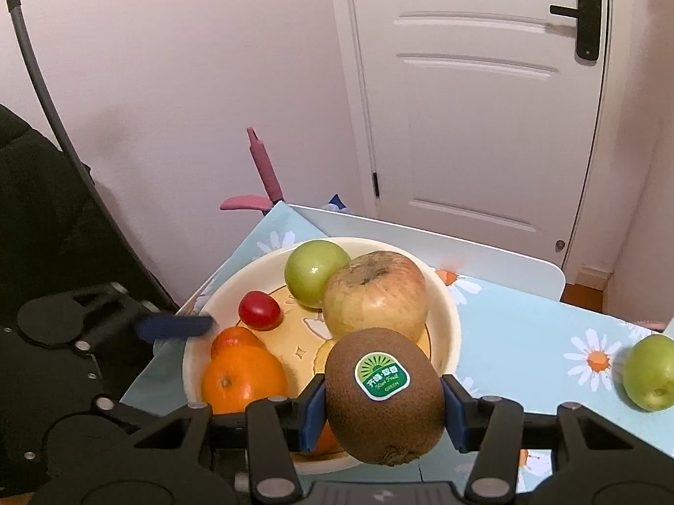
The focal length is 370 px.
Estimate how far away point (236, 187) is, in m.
0.851
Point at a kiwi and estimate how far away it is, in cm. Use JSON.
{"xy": [383, 388], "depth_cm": 11.8}
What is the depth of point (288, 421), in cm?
9.7
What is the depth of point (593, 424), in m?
0.076
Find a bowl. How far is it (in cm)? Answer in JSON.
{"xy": [301, 342], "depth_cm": 27.7}
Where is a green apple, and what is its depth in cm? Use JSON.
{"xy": [655, 373], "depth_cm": 18.5}
